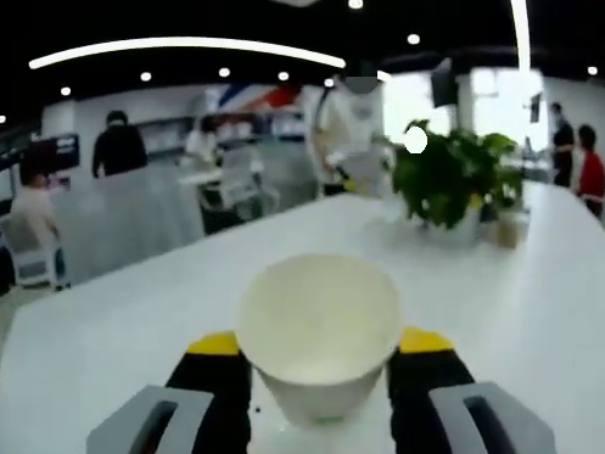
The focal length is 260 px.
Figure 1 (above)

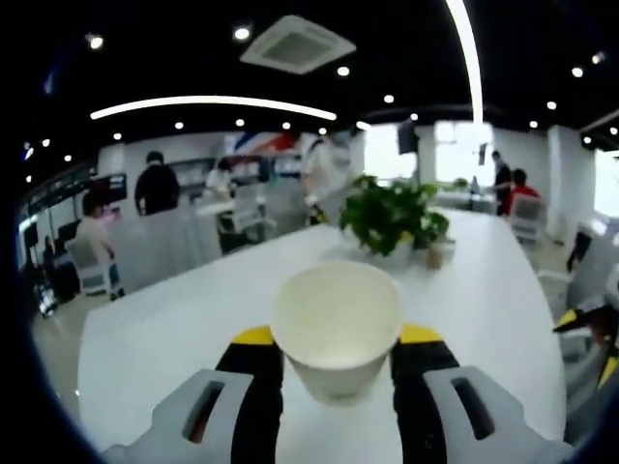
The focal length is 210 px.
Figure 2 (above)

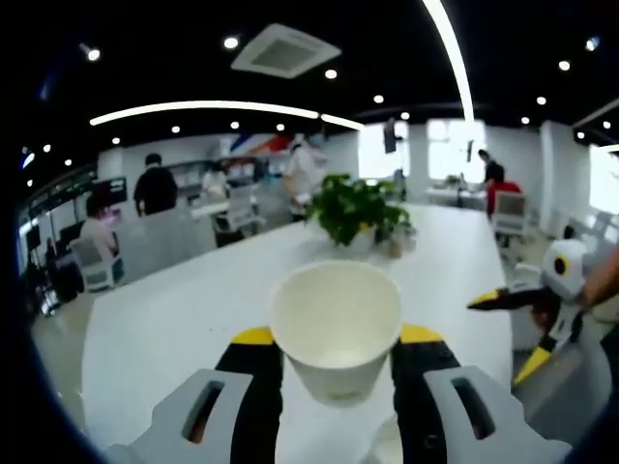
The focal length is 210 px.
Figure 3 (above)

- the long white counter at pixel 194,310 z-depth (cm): 47
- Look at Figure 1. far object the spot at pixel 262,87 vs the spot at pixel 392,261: spot at pixel 262,87
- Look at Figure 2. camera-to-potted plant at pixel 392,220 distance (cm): 57
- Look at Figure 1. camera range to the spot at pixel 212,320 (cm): 40
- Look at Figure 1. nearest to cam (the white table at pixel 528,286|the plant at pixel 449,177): white table
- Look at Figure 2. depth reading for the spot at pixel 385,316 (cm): 8
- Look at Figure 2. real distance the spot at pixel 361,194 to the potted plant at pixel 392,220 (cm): 13
